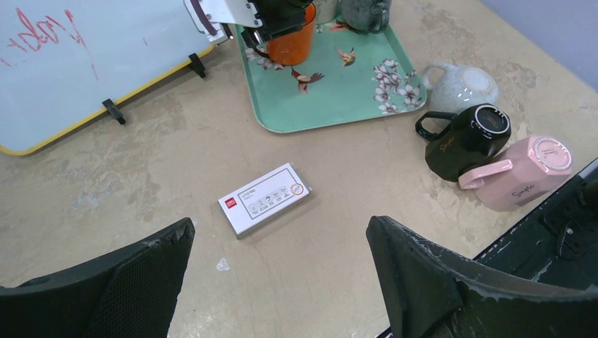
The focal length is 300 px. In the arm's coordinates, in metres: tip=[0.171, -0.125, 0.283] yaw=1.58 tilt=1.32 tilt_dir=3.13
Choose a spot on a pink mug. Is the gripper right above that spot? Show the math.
Pink mug: at (528, 170)
Spot straight below the gripper: (283, 290)
Offset right in the image ≈ 0.310 m
Offset up in the image ≈ 0.135 m
Image right, in the arm's axes = (cos(yaw), sin(yaw)) = (cos(1.58), sin(1.58)) = (-0.009, 1.000)
Image up, in the arm's axes = (-sin(yaw), cos(yaw)) = (-1.000, -0.009)
Move = offset right × image right + offset up × image up = 0.310 × (-0.009, 1.000) + 0.135 × (-1.000, -0.009) = (-0.138, 0.309) m
Target = tip + move = (0.171, -0.125) + (-0.138, 0.309) = (0.033, 0.184) m
Length of the move = √((-0.138)² + 0.309²) = 0.338 m
Lined up (within 0.02 m)? 0.338 ≥ 0.02, so no
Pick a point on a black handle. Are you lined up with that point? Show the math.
Black handle: at (429, 135)
Spot straight below the gripper: (283, 290)
Offset right in the image ≈ 0.231 m
Offset up in the image ≈ 0.237 m
Image right, in the arm's axes = (cos(yaw), sin(yaw)) = (cos(1.58), sin(1.58)) = (-0.009, 1.000)
Image up, in the arm's axes = (-sin(yaw), cos(yaw)) = (-1.000, -0.009)
Move = offset right × image right + offset up × image up = 0.231 × (-0.009, 1.000) + 0.237 × (-1.000, -0.009) = (-0.239, 0.229) m
Target = tip + move = (0.171, -0.125) + (-0.239, 0.229) = (-0.068, 0.104) m
Length of the move = √((-0.239)² + 0.229²) = 0.331 m
Lined up (within 0.02 m)? 0.331 ≥ 0.02, so no
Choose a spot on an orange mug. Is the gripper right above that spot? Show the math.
Orange mug: at (287, 48)
Spot straight below the gripper: (283, 290)
Offset right in the image ≈ -0.005 m
Offset up in the image ≈ 0.382 m
Image right, in the arm's axes = (cos(yaw), sin(yaw)) = (cos(1.58), sin(1.58)) = (-0.009, 1.000)
Image up, in the arm's axes = (-sin(yaw), cos(yaw)) = (-1.000, -0.009)
Move = offset right × image right + offset up × image up = -0.005 × (-0.009, 1.000) + 0.382 × (-1.000, -0.009) = (-0.382, -0.008) m
Target = tip + move = (0.171, -0.125) + (-0.382, -0.008) = (-0.211, -0.133) m
Length of the move = √((-0.382)² + (-0.008)²) = 0.382 m
Lined up (within 0.02 m)? 0.382 ≥ 0.02, so no
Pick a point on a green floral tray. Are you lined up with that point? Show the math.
Green floral tray: at (350, 86)
Spot straight below the gripper: (283, 290)
Offset right in the image ≈ 0.110 m
Offset up in the image ≈ 0.345 m
Image right, in the arm's axes = (cos(yaw), sin(yaw)) = (cos(1.58), sin(1.58)) = (-0.009, 1.000)
Image up, in the arm's axes = (-sin(yaw), cos(yaw)) = (-1.000, -0.009)
Move = offset right × image right + offset up × image up = 0.110 × (-0.009, 1.000) + 0.345 × (-1.000, -0.009) = (-0.346, 0.107) m
Target = tip + move = (0.171, -0.125) + (-0.346, 0.107) = (-0.175, -0.018) m
Length of the move = √((-0.346)² + 0.107²) = 0.362 m
Lined up (within 0.02 m)? 0.362 ≥ 0.02, so no
